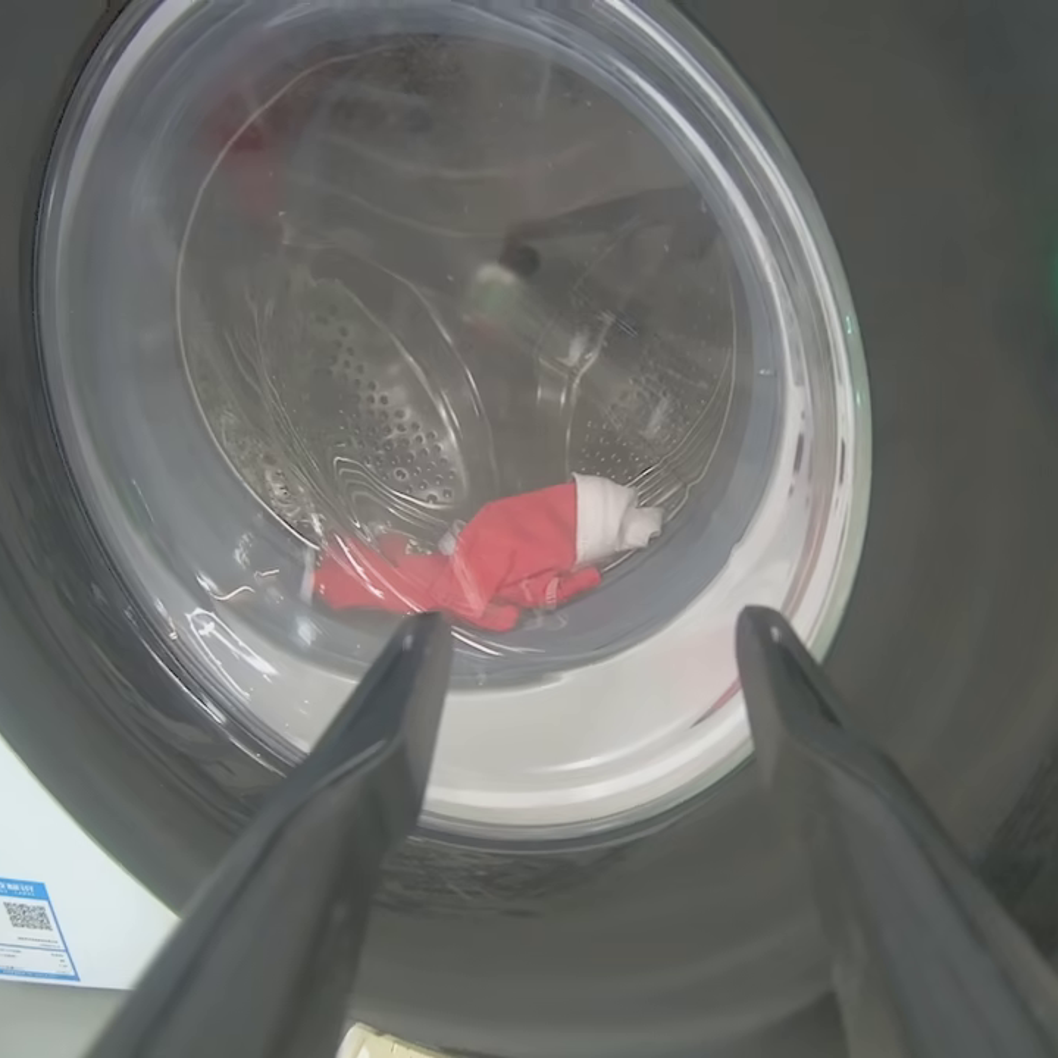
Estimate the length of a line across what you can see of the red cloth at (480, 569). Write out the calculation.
Physical size ≈ 14.2 cm
Edge pixels: (332, 605), (575, 547)
Apparent size = √((575 − 332)² + (605 − 547)²) = 250 px
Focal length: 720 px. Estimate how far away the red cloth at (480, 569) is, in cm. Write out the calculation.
Depth = focal length × physical size ÷ apparent size = 720 × 14.2 ÷ 250 = 40.9 cm
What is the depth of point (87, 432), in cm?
30.7
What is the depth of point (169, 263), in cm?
30.6
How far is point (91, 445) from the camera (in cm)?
30.9
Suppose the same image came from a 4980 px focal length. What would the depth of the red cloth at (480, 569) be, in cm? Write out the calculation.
Depth = focal length × physical size ÷ apparent size = 4980 × 14.2 ÷ 250 = 282.9 cm
